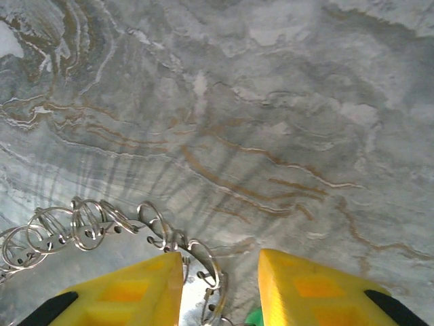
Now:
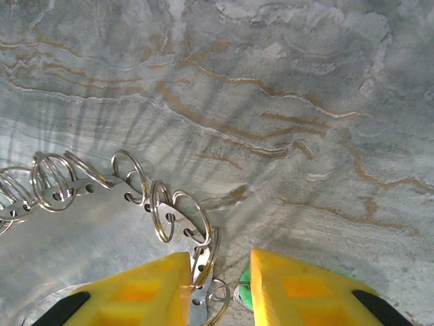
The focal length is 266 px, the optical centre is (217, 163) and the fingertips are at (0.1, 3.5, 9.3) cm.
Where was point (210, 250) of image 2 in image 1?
[220, 292]
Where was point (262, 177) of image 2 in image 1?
[268, 232]
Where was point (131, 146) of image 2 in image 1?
[155, 196]
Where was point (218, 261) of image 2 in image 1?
[227, 302]
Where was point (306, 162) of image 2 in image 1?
[307, 222]
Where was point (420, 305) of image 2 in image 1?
out of view
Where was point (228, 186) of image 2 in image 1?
[237, 237]
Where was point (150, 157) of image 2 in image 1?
[171, 207]
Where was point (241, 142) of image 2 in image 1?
[250, 201]
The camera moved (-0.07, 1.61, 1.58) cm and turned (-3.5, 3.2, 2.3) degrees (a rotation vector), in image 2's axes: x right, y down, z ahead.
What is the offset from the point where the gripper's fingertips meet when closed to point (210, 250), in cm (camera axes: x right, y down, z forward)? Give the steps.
Same point in image 1: (220, 292)
Lens distortion: small
With the camera's turn undone = (220, 292) rotated by (3.5, -3.2, -2.3) degrees = (210, 273)
Disparity in y = 273 − 250 = 23 px
Pixels from centre = 273 − 163 = 110 px
Depth = (focal length × move down − pixels from centre × move ahead) ÷ disparity = (266 × 1.61 − 110 × 1.58) ÷ 23 = (428.26 − 173.8) ÷ 23 = 254.46 ÷ 23 = 11.1 cm
Right of the camera = (x − centre x) × depth ÷ focal length = (210 − 217) × 11.1 ÷ 266 = -0.3 cm
Down from the camera = (y − centre y) × depth ÷ focal length = (250 − 163) × 11.1 ÷ 266 = 3.6 cm
From the fingertips = (right, down, depth) − fingertips = (-0.3, 3.6, 11.1) − (0.1, 3.5, 9.3) = (-0.4, 0.1, 1.8) cm
If I closed now, would that point be between the fingertips? maybe
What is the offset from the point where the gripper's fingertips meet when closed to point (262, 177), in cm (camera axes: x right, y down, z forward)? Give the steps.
Same point in image 1: (268, 232)
Lens distortion: small
With the camera's turn undone = (268, 232) rotated by (3.5, -3.2, -2.3) degrees = (254, 213)
Disparity in y = 213 − 177 = 36 px
Pixels from centre = 213 − 163 = 50 px
Depth = (focal length × move down − pixels from centre × move ahead) ÷ disparity = (266 × 1.61 − 50 × 1.58) ÷ 36 = (428.26 − 79) ÷ 36 = 349.26 ÷ 36 = 9.7 cm
Right of the camera = (x − centre x) × depth ÷ focal length = (262 − 217) × 9.7 ÷ 266 = 1.6 cm
Down from the camera = (y − centre y) × depth ÷ focal length = (177 − 163) × 9.7 ÷ 266 = 0.5 cm
From the fingertips = (right, down, depth) − fingertips = (1.6, 0.5, 9.7) − (0.1, 3.5, 9.3) = (1.5, -3.0, 0.4) cm
If I closed now, would that point be between the fingertips? no
